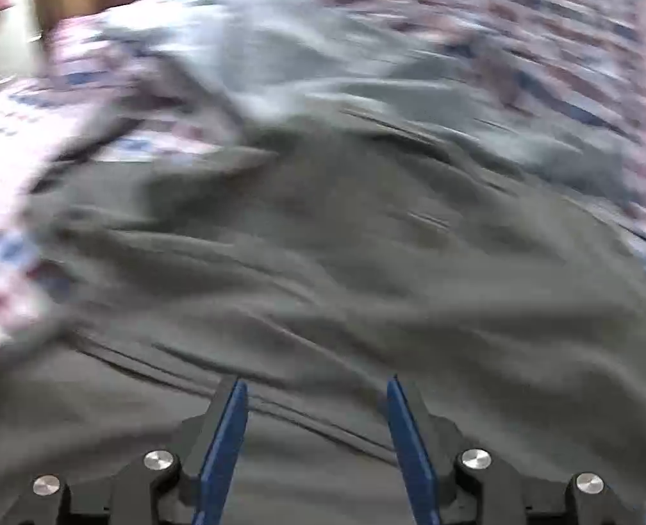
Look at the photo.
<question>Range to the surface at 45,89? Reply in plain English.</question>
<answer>It's 544 millimetres away.</answer>
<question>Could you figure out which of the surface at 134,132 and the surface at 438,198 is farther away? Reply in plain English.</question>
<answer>My answer is the surface at 134,132.</answer>
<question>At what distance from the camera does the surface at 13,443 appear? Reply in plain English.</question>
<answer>Around 136 millimetres.</answer>
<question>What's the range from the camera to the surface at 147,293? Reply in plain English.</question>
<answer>That's 230 millimetres.</answer>
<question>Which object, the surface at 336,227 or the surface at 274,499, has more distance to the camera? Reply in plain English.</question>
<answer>It would be the surface at 336,227.</answer>
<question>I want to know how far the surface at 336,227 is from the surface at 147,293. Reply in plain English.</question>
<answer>It's about 128 millimetres.</answer>
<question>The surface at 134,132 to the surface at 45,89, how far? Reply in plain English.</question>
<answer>~378 millimetres</answer>
